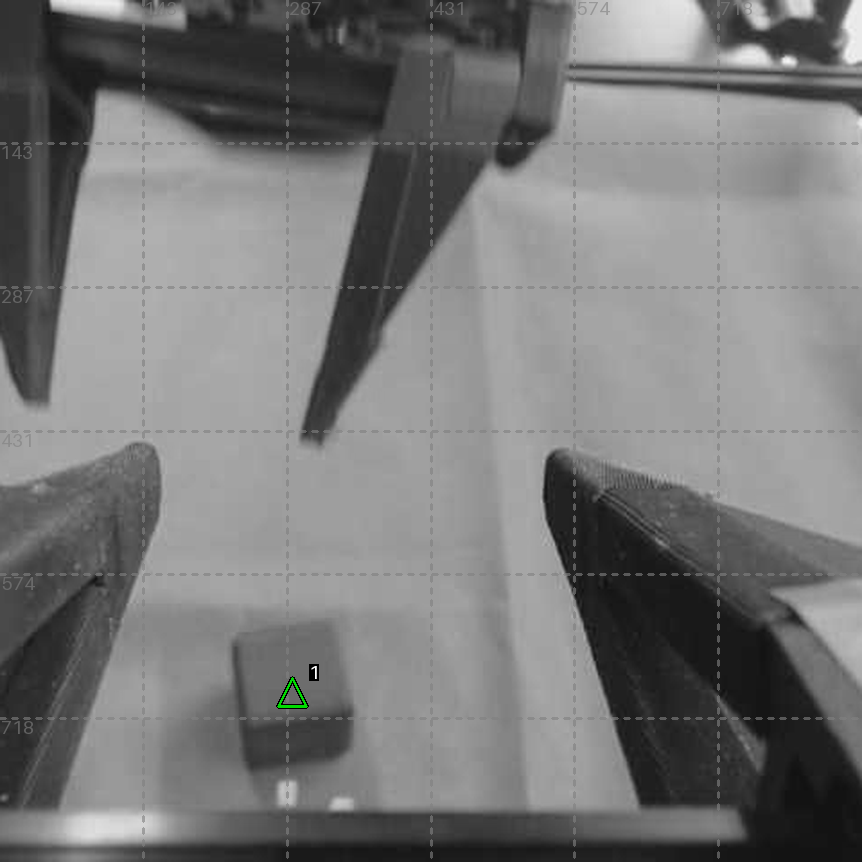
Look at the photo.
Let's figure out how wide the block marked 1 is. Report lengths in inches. 1.5
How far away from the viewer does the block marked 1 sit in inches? 15.3
